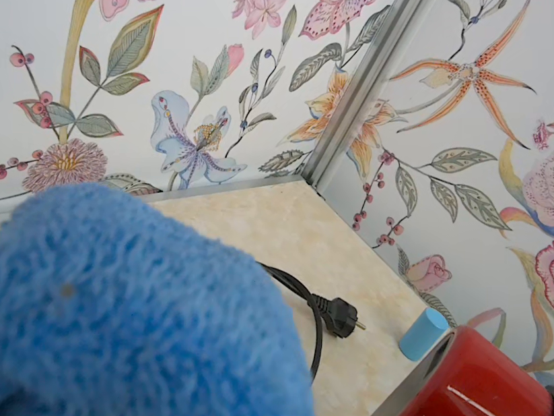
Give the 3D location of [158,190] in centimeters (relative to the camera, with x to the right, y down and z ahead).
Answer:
(-16.2, -2.4, 60.3)

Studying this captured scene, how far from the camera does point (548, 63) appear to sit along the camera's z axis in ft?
2.001

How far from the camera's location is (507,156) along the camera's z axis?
0.658 m

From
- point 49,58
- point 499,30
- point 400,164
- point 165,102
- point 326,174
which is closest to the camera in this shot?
point 49,58

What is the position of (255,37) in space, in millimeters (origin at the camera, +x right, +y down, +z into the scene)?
(-28, -200, 546)

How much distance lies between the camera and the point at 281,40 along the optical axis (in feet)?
1.911

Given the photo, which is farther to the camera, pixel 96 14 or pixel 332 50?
pixel 332 50

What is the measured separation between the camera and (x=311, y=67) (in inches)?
26.09

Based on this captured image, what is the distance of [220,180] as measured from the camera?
27.03 inches

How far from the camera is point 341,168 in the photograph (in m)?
0.833

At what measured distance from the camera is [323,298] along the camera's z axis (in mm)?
524

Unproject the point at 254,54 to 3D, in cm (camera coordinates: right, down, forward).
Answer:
(-3.1, -18.5, 56.3)

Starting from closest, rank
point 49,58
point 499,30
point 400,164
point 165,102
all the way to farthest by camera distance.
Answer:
1. point 49,58
2. point 165,102
3. point 499,30
4. point 400,164

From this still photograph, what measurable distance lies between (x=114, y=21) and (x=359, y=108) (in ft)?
1.562

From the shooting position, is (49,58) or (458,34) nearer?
(49,58)

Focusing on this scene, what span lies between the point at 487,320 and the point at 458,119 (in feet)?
0.918

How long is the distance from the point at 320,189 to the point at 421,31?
0.309 meters

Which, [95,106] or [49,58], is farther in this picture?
[95,106]

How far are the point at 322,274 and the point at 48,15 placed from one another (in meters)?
0.426

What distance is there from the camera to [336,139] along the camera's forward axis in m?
0.809

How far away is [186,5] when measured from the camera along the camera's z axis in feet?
1.472

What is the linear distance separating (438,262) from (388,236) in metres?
0.088

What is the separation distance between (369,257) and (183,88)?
14.38 inches
